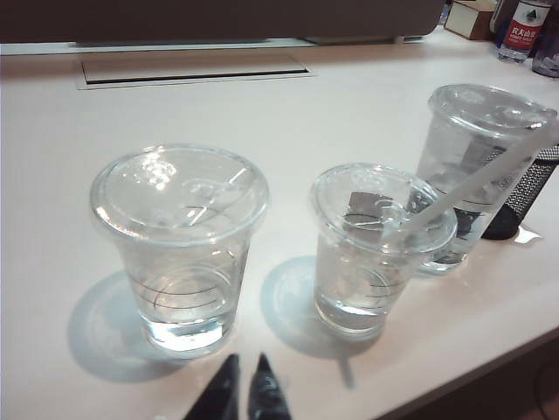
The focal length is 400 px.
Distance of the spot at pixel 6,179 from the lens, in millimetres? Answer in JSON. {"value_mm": 400}
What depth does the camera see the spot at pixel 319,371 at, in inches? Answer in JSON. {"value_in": 11.0}
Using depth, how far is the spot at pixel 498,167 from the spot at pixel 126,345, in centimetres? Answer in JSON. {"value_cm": 25.9}
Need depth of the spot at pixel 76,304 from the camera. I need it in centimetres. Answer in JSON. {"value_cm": 29.8}
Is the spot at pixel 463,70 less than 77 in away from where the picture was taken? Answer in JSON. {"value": true}
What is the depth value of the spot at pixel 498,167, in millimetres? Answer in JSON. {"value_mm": 202}
